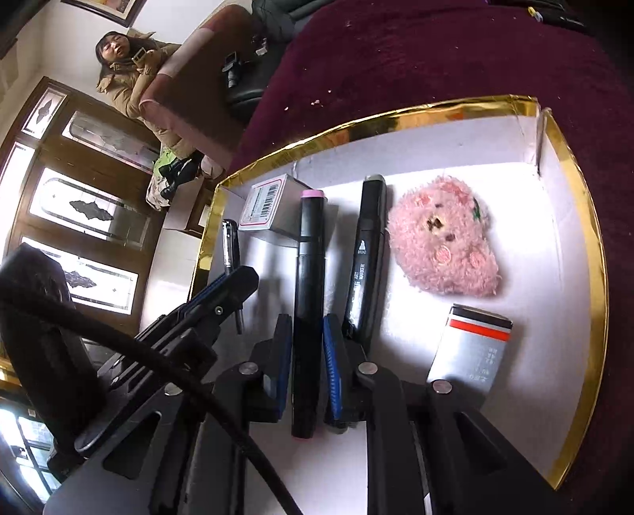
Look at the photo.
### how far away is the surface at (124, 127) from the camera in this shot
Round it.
199 centimeters

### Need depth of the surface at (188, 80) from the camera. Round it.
80 centimeters

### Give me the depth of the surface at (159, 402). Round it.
5 centimeters

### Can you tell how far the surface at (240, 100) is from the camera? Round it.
94 centimeters

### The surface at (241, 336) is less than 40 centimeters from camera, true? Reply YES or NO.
YES

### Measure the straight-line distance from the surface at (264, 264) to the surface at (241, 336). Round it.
6 centimeters

